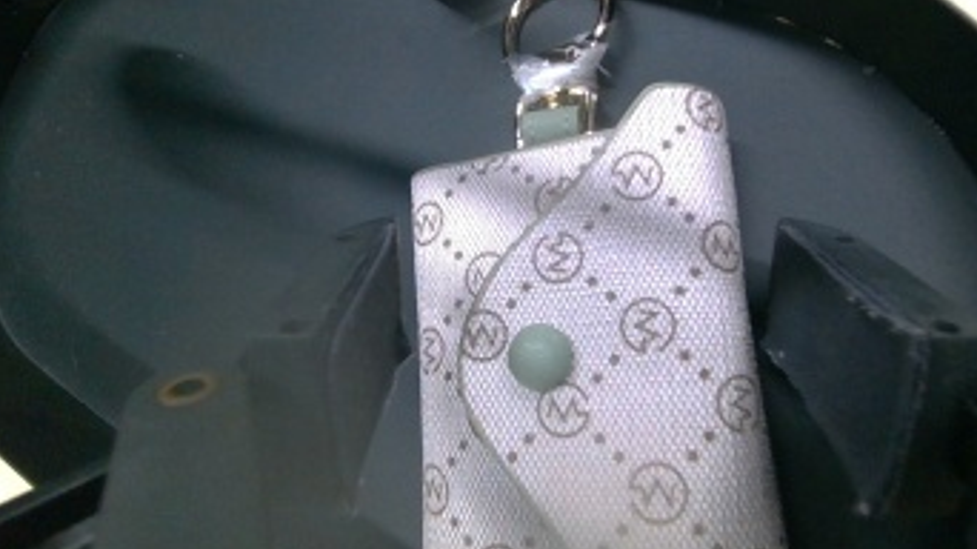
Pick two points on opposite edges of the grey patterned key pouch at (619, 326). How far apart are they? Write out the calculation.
Real size ≈ 5.7 cm
Edge pixels: (420, 333), (745, 323)
Size in the image = √((745 − 420)² + (333 − 323)²) = 325 px
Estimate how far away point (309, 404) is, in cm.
6.7
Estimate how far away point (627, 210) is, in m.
0.102
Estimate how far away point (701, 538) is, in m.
0.089
